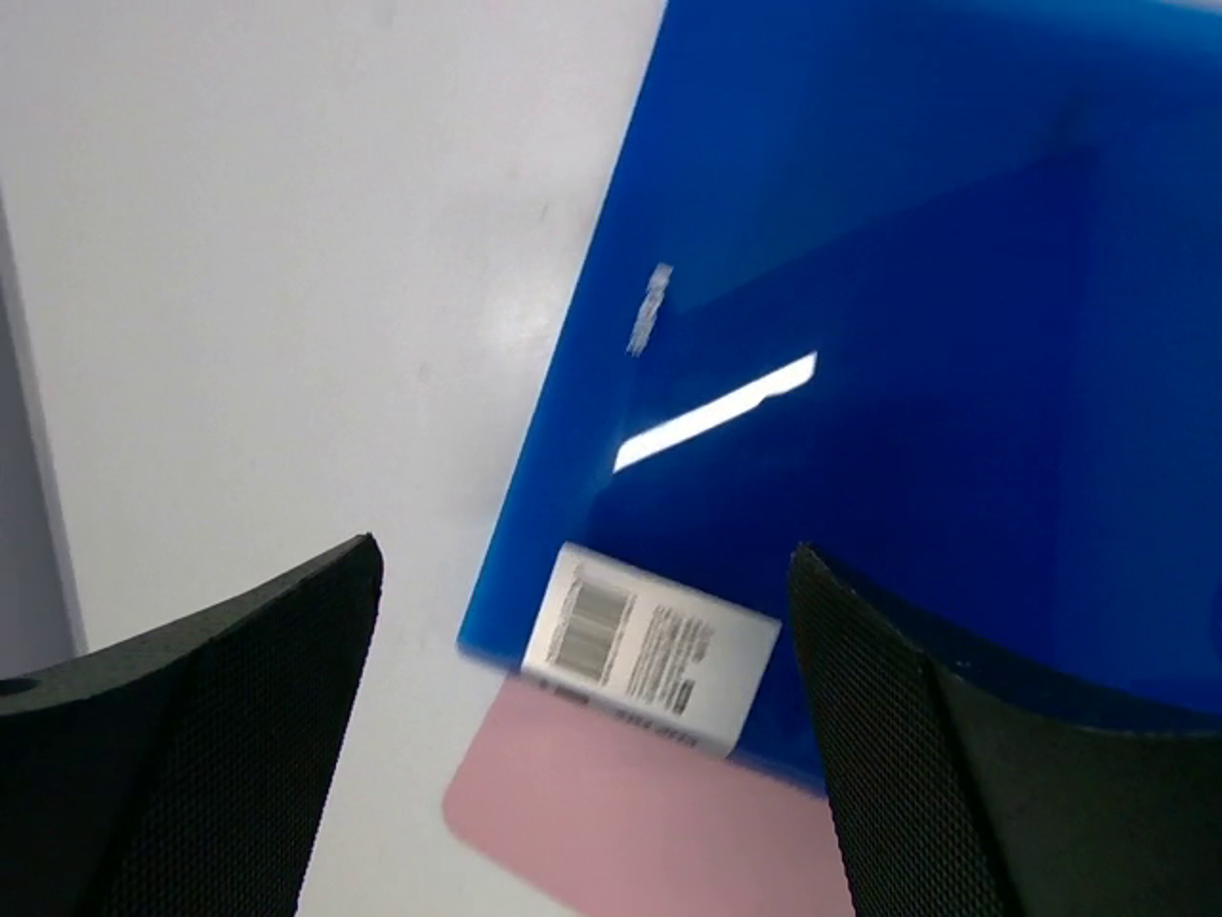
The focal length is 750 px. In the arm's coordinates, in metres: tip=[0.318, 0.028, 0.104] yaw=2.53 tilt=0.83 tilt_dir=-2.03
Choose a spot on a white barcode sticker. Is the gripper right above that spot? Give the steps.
White barcode sticker: at (663, 654)
Spot straight below the gripper: (635, 505)
Offset right in the image ≈ 0.009 m
Offset up in the image ≈ -0.045 m
Image right, in the arm's axes = (cos(yaw), sin(yaw)) = (cos(2.53), sin(2.53)) = (-0.819, 0.574)
Image up, in the arm's axes = (-sin(yaw), cos(yaw)) = (-0.574, -0.819)
Move = offset right × image right + offset up × image up = 0.009 × (-0.819, 0.574) + (-0.045) × (-0.574, -0.819) = (0.018, 0.042) m
Goal = tip + move = (0.318, 0.028) + (0.018, 0.042) = (0.336, 0.070) m
Distance to move = √(0.018² + 0.042²) = 0.046 m
Lined up (within 0.02 m)? 0.046 ≥ 0.02, so no
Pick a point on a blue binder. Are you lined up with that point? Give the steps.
Blue binder: at (930, 218)
Spot straight below the gripper: (635, 505)
Offset right in the image ≈ 0.083 m
Offset up in the image ≈ 0.084 m
Image right, in the arm's axes = (cos(yaw), sin(yaw)) = (cos(2.53), sin(2.53)) = (-0.819, 0.574)
Image up, in the arm's axes = (-sin(yaw), cos(yaw)) = (-0.574, -0.819)
Move = offset right × image right + offset up × image up = 0.083 × (-0.819, 0.574) + 0.084 × (-0.574, -0.819) = (-0.116, -0.021) m
Goal = tip + move = (0.318, 0.028) + (-0.116, -0.021) = (0.202, 0.007) m
Distance to move = √((-0.116)² + (-0.021)²) = 0.118 m
Lined up (within 0.02 m)? 0.118 ≥ 0.02, so no
